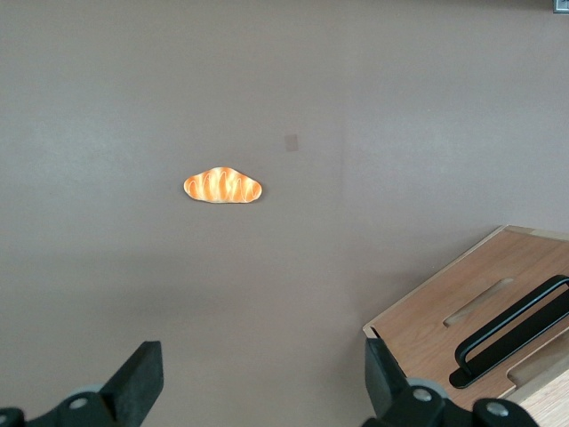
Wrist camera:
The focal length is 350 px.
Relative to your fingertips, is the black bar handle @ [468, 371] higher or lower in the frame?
Lower

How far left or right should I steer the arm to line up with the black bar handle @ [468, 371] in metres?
0.221 m right

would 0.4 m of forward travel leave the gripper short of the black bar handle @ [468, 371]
No

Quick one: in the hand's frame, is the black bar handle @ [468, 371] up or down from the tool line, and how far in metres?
0.158 m down

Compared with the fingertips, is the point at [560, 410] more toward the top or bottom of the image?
Bottom

